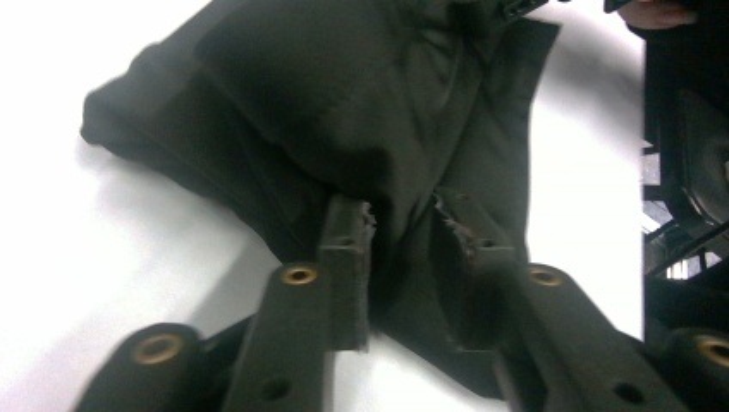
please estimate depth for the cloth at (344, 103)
101 millimeters.
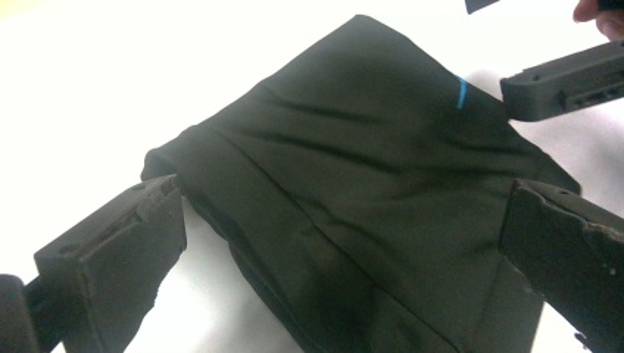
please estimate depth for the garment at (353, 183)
181 millimeters.
